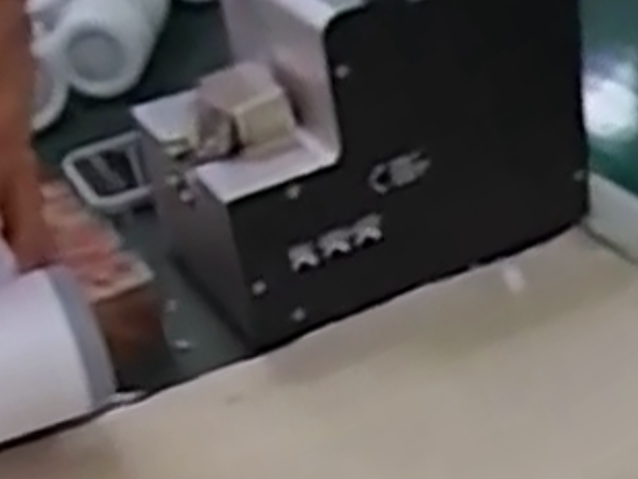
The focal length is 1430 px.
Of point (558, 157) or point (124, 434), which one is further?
point (558, 157)

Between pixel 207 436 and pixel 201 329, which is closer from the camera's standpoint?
pixel 207 436

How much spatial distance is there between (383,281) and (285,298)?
0.160ft

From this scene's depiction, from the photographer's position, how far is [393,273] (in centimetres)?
64.8

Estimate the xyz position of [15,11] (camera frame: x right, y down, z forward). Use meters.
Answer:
(-0.106, -0.079, 0.513)

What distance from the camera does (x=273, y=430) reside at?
58.5 cm

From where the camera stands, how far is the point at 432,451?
561 millimetres

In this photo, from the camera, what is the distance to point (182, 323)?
0.67m

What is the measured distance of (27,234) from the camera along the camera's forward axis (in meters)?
0.63

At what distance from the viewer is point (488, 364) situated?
0.60 meters

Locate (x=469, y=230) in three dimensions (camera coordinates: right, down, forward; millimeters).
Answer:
(70, -4, 662)

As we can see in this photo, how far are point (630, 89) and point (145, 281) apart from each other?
123.9cm

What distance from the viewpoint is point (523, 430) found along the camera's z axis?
56.1 cm

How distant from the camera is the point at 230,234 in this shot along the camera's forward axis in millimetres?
621

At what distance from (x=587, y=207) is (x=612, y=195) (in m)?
0.01

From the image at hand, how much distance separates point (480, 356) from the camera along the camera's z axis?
0.61 m

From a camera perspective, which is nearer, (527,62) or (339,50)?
(339,50)

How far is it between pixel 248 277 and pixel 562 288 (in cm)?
14.6

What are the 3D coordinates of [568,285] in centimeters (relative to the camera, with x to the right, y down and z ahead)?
(11.5, 2.1, 65.0)

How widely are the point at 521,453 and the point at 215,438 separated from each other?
0.414ft
